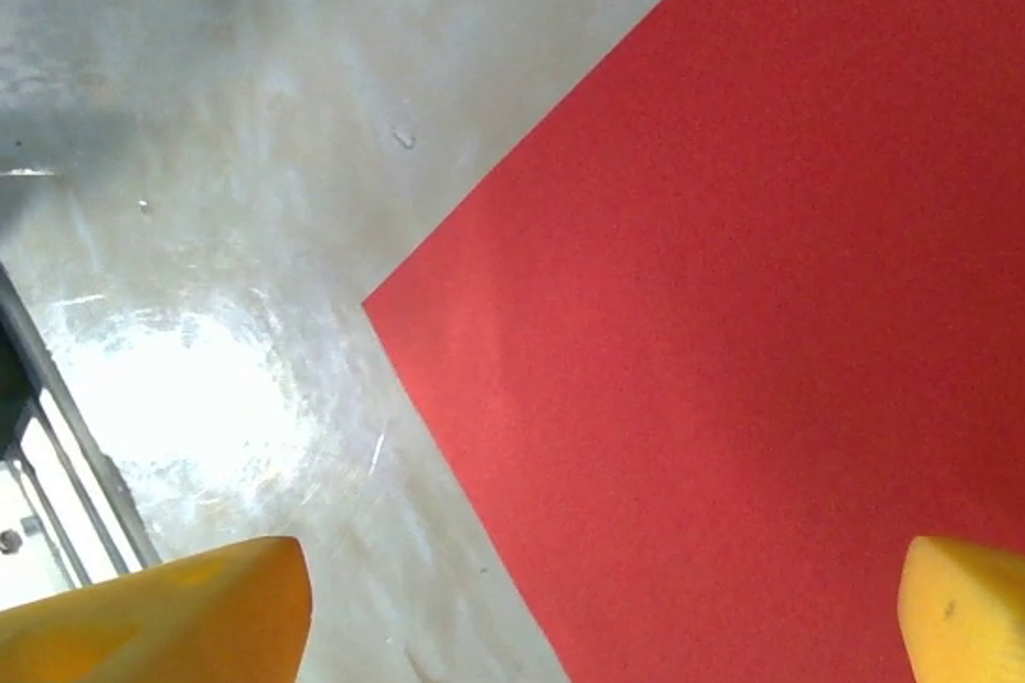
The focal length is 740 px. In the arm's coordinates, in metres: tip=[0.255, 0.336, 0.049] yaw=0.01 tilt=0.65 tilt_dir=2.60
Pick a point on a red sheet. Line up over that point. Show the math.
Red sheet: pixel (834, 283)
Where the gripper would land: (730, 477)
Offset right in the image: about 0.016 m
Offset up in the image: about 0.034 m
Image right, in the arm's axes = (cos(yaw), sin(yaw)) = (cos(0.01), sin(0.01)) = (1.000, 0.010)
Image up, in the arm's axes = (-sin(yaw), cos(yaw)) = (-0.010, 1.000)
Move = offset right * image right + offset up * image up = 0.016 * (1.000, 0.010) + 0.034 * (-0.010, 1.000) = (0.016, 0.034) m
Target = tip + move = (0.255, 0.336) + (0.016, 0.034) = (0.271, 0.370) m
Distance to move = sqrt(0.016^2 + 0.034^2) = 0.038 m
Lined up before moving (within 0.02 m)? 0.038 >= 0.02, so no
